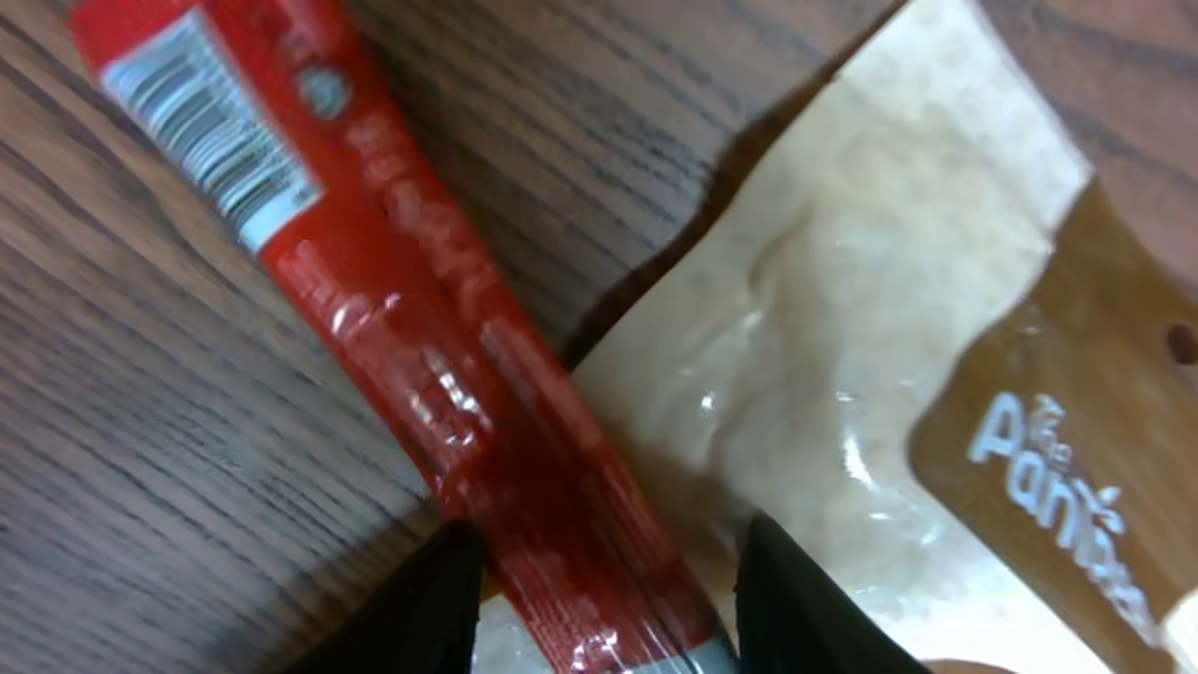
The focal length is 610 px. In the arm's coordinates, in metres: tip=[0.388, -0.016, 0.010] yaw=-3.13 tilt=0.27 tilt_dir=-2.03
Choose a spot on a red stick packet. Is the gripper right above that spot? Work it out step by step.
Red stick packet: at (377, 281)
Where the gripper would land: (595, 554)
Offset right in the image ≈ -0.030 m
Offset up in the image ≈ 0.042 m
Image right, in the arm's axes = (cos(yaw), sin(yaw)) = (cos(-3.13), sin(-3.13)) = (-1.000, -0.012)
Image up, in the arm's axes = (-sin(yaw), cos(yaw)) = (0.012, -1.000)
Move = offset right × image right + offset up × image up = -0.030 × (-1.000, -0.012) + 0.042 × (0.012, -1.000) = (0.031, -0.042) m
Target = tip + move = (0.388, -0.016) + (0.031, -0.042) = (0.419, -0.058) m
Distance to move = √(0.031² + (-0.042)²) = 0.052 m
Lined up (within 0.02 m)? 0.052 ≥ 0.02, so no
